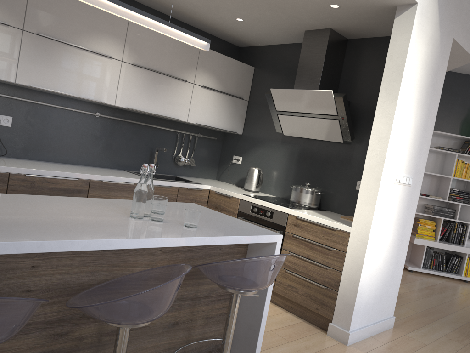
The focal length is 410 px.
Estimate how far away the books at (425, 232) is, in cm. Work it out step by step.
Opposite edges: (412, 228), (435, 233)
Actual size ~ 34.8 cm
Size in the image = sqrt((435 - 412)**2 + (233 - 228)**2) = 24 px
Depth = focal length * actual size / size in the image = 410 * 34.8 / 24 = 594.5 cm
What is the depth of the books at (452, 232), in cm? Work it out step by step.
Opposite edges: (454, 222), (452, 243)
Actual size ~ 31.4 cm
Size in the image = sqrt((454 - 452)**2 + (243 - 222)**2) = 21 px
Depth = focal length * actual size / size in the image = 410 * 31.4 / 21 = 613.0 cm
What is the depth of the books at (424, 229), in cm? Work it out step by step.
Opposite edges: (412, 228), (434, 230)
Actual size ~ 33.9 cm
Size in the image = sqrt((434 - 412)**2 + (230 - 228)**2) = 22 px
Depth = focal length * actual size / size in the image = 410 * 33.9 / 22 = 631.8 cm
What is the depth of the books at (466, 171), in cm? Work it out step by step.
Opposite edges: (466, 162), (466, 179)
Actual size ~ 24.3 cm
Size in the image = 179 - 162 = 17 px
Depth = focal length * actual size / size in the image = 410 * 24.3 / 17 = 586.1 cm
